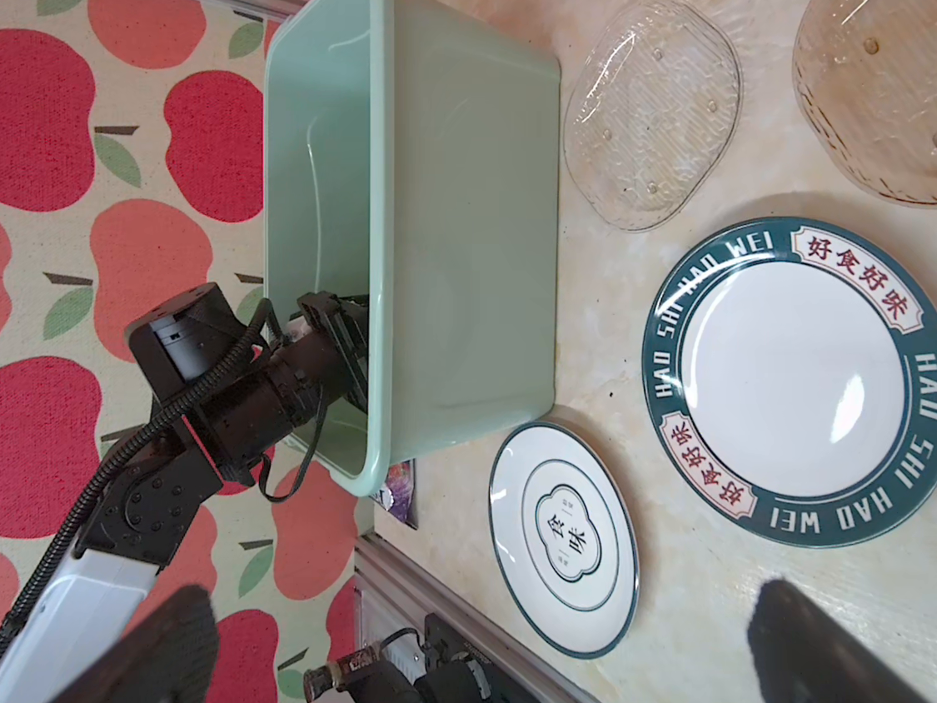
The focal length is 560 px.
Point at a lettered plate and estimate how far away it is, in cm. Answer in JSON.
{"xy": [802, 398], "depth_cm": 33.6}
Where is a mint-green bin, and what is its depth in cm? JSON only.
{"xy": [414, 107], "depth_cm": 38.5}
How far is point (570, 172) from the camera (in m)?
0.481
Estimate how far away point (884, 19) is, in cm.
30.0
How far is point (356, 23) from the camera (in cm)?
47.1
